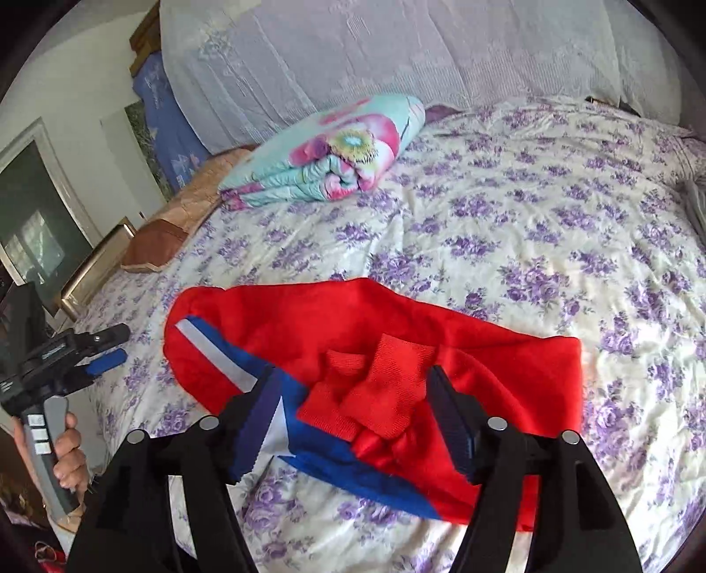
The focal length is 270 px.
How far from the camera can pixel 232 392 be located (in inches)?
9.22

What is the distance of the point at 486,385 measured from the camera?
165mm

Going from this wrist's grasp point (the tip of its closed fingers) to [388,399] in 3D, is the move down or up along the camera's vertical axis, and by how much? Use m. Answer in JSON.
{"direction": "down", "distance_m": 0.035}

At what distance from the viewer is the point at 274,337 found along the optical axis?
0.263 m

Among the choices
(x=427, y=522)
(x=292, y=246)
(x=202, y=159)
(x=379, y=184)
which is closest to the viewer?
(x=427, y=522)

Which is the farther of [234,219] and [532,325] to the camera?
[234,219]

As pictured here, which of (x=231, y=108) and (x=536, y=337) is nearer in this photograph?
(x=536, y=337)

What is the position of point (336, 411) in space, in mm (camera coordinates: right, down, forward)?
(-13, 85, 196)

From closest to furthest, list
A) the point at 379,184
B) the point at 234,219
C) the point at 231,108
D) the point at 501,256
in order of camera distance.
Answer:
the point at 501,256 → the point at 379,184 → the point at 234,219 → the point at 231,108

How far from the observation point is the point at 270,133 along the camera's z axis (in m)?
0.829

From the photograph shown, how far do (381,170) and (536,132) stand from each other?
0.388m

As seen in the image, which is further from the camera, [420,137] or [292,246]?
[420,137]

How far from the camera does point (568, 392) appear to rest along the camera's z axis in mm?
133

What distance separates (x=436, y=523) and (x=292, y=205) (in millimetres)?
542

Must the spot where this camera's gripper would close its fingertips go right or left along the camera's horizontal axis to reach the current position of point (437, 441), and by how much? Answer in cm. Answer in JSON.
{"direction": "right", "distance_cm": 5.1}

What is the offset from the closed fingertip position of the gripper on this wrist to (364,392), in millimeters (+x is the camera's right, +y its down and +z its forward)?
(6, 31, 65)

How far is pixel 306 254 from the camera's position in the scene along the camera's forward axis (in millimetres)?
363

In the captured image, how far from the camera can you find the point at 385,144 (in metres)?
0.451

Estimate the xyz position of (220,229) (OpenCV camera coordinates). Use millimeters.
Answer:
(-304, -162, 551)

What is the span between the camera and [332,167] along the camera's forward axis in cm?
43.5

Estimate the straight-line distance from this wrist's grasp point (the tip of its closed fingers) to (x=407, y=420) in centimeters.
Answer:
7.5

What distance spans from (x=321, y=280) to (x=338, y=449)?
0.194 meters

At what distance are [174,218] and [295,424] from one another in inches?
25.62

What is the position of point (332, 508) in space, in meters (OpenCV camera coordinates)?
(-0.016, 0.152, 0.157)

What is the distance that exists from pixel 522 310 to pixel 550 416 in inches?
4.58

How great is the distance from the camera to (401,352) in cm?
21.1

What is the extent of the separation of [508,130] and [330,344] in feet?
2.041
